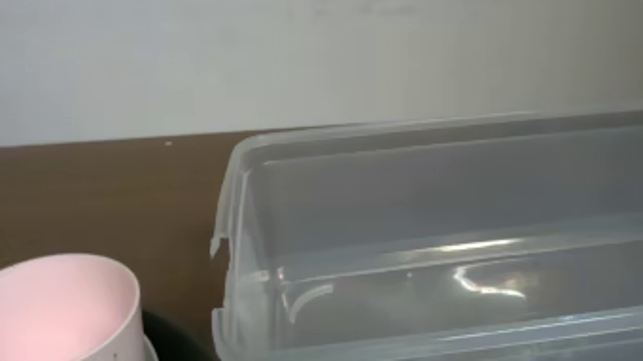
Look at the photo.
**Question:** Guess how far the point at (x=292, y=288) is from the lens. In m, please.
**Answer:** I'd estimate 0.388 metres.

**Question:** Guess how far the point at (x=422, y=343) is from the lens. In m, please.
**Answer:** I'd estimate 0.204 metres.

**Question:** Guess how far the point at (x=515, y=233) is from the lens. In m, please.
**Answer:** I'd estimate 0.405 metres.

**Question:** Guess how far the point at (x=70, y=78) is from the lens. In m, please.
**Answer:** I'd estimate 0.612 metres.

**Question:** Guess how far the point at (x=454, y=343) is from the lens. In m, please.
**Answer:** I'd estimate 0.203 metres.

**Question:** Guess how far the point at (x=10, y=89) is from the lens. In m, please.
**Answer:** I'd estimate 0.618 metres.

